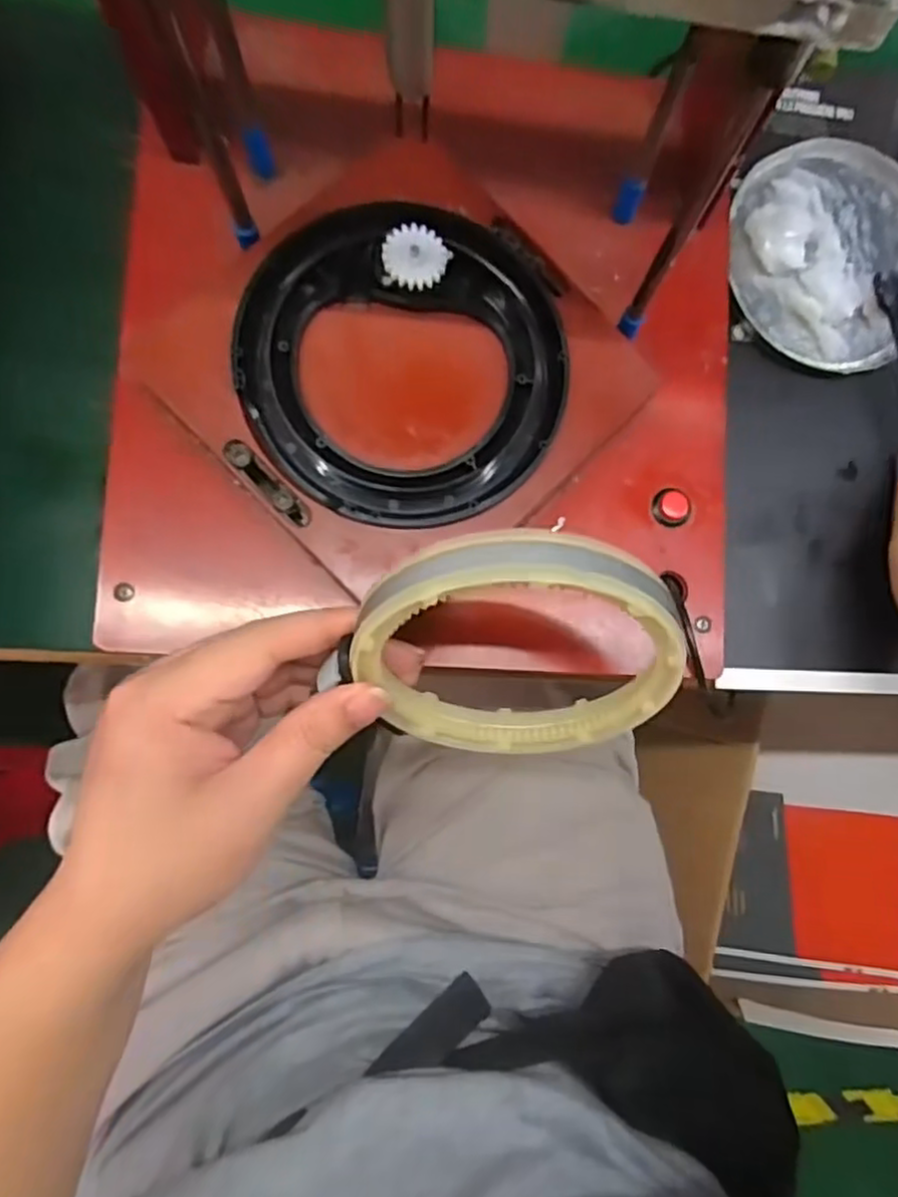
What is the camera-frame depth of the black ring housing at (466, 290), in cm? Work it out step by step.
Opposite edges: (230, 364), (569, 364)
Physical size across the view ≈ 14.0 cm
Apparent size = 569 - 230 = 339 px
Focal length ≈ 700 px
Depth = focal length · physical size / apparent size = 700 · 14.0 / 339 = 28.9 cm
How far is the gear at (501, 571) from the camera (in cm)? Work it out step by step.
Opposite edges: (348, 645), (686, 645)
Physical size across the view ≈ 12.6 cm
Apparent size = 686 - 348 = 338 px
Depth = focal length · physical size / apparent size = 700 · 12.6 / 338 = 26.1 cm
